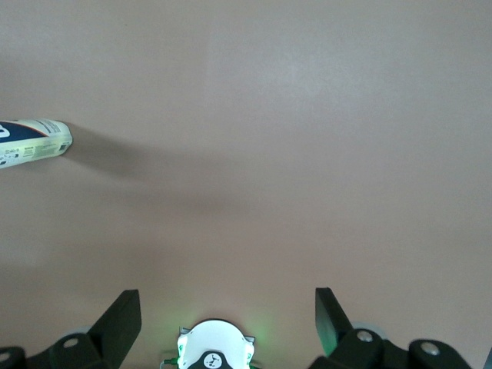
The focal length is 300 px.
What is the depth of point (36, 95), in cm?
59.1
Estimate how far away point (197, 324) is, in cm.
71.9
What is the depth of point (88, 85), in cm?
58.5
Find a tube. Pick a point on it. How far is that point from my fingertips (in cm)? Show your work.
Where the fingertips would meet: at (228, 294), depth ~ 16.4 cm
Tube: at (34, 141), depth ~ 50.3 cm
Ahead = object depth - fingertip depth = 50.3 - 16.4 = 33.9 cm
Right of the fingertips ~ -35.2 cm
Down from the fingertips ~ -13.5 cm
Straight-line distance = sqrt(ahead**2 + right**2 + down**2) = sqrt(33.9**2 + (-35.2)**2 + (-13.5)**2) = 50.7 cm
